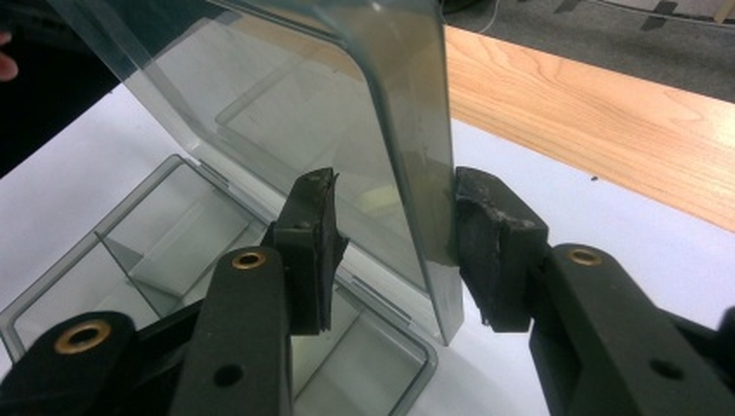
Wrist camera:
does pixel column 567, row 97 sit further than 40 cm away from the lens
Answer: no
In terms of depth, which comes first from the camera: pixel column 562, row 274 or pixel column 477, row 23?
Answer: pixel column 562, row 274
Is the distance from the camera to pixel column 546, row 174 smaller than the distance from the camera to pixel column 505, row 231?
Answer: no
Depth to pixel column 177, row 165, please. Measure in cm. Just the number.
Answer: 23.5
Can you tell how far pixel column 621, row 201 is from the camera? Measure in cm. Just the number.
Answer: 19.3
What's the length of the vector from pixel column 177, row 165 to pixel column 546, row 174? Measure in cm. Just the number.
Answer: 22.1
